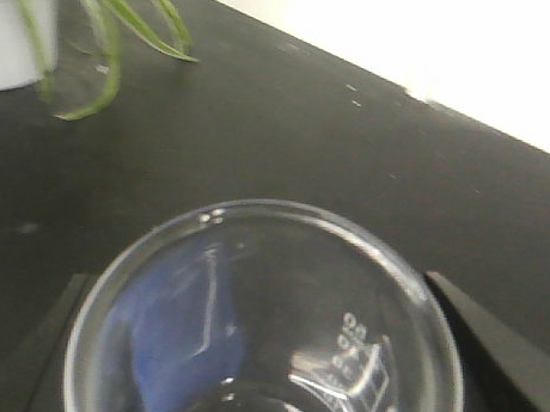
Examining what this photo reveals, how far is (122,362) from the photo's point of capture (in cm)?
10.6

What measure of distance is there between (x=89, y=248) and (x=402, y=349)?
43.3cm

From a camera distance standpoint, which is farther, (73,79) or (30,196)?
(73,79)

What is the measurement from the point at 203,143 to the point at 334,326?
0.543 metres

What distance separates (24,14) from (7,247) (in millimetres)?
242

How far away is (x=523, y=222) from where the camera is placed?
0.590m

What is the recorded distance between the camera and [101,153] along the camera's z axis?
2.025 ft

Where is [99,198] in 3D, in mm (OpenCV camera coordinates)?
(-165, -7, 557)

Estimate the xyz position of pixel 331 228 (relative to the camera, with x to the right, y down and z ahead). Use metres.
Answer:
(0.011, 0.004, 0.119)

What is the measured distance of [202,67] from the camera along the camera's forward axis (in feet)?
2.552

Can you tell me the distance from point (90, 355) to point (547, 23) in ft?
2.030

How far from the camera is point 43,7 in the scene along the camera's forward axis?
2.066 ft

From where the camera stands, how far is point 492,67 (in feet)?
2.136

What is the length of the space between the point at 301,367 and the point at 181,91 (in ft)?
2.106

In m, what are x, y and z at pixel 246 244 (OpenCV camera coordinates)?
(-0.006, 0.008, 0.120)

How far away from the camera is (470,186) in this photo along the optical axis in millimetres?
631

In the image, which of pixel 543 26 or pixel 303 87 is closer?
pixel 543 26

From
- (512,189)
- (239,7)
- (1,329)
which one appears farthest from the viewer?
(239,7)

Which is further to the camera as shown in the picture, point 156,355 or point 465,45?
point 465,45

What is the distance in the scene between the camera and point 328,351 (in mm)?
122

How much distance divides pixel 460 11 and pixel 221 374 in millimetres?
620

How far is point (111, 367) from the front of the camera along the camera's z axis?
0.102m

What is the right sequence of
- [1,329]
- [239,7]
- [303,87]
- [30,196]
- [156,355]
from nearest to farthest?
1. [156,355]
2. [1,329]
3. [30,196]
4. [303,87]
5. [239,7]
